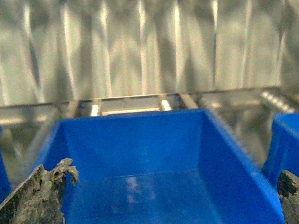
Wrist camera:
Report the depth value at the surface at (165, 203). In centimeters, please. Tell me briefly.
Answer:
From the viewpoint of this photo, the surface at (165, 203) is 56.3 cm away.
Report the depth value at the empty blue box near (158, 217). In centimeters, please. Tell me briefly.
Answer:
From the viewpoint of this photo, the empty blue box near (158, 217) is 52.6 cm away.
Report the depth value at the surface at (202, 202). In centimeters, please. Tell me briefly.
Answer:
From the viewpoint of this photo, the surface at (202, 202) is 55.6 cm away.
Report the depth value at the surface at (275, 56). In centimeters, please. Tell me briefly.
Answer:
From the viewpoint of this photo, the surface at (275, 56) is 94.5 cm away.
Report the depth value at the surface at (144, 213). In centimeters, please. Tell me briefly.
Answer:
From the viewpoint of this photo, the surface at (144, 213) is 53.7 cm away.
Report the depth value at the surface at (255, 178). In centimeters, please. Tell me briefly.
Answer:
From the viewpoint of this photo, the surface at (255, 178) is 38.1 cm away.
